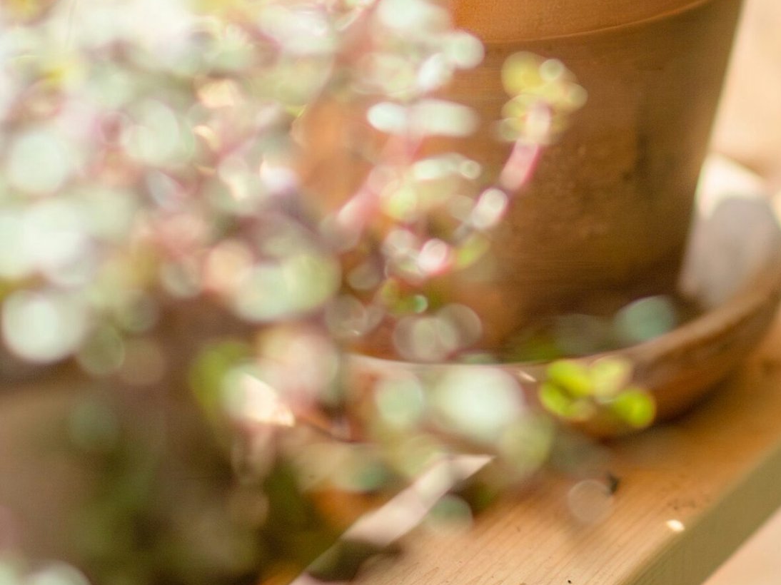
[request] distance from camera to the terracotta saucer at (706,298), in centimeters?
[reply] 46.5cm
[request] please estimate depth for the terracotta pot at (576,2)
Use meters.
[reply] 0.404m
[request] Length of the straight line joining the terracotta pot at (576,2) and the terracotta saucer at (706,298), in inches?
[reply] 3.3in
